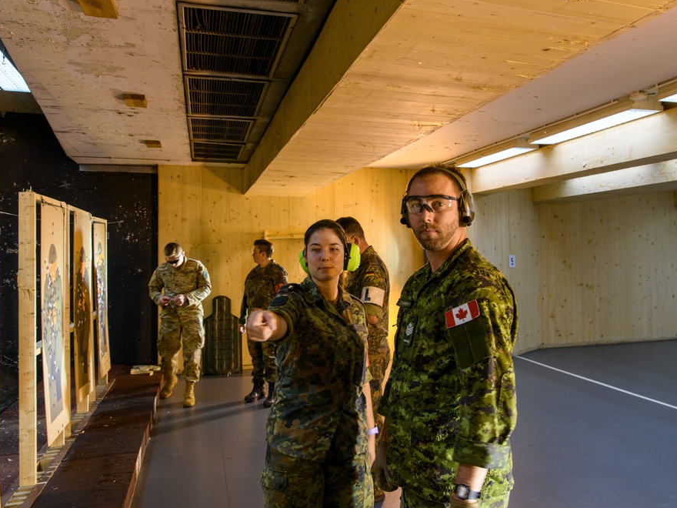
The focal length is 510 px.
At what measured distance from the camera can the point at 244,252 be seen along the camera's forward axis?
277 inches

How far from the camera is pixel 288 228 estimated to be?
7194mm

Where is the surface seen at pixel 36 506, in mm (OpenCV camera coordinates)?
(-1605, 1345, 2744)

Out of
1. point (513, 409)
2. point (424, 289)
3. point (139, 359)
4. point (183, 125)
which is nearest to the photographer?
point (513, 409)

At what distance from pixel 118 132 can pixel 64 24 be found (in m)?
2.42

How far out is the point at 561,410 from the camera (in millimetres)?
4917

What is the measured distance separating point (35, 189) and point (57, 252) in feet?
10.3

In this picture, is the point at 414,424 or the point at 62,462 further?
the point at 62,462

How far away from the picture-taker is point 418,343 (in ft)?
5.03

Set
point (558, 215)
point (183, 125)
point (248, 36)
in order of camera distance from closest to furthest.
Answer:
point (248, 36)
point (183, 125)
point (558, 215)

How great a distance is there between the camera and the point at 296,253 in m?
7.26

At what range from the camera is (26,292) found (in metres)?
3.05

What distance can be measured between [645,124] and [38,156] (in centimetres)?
670

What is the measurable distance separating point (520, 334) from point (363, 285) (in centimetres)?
553

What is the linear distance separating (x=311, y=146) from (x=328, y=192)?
353 cm

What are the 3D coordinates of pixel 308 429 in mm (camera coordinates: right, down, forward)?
(-106, 618, 1786)

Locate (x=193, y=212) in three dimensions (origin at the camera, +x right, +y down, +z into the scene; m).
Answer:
(-1.96, -0.57, 6.92)

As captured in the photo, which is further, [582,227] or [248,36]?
[582,227]

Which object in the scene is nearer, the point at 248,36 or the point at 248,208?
the point at 248,36

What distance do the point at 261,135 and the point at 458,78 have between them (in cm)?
335

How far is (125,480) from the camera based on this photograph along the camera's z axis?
10.2 ft

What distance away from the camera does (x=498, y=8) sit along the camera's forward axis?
62.3 inches

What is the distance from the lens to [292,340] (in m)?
1.84
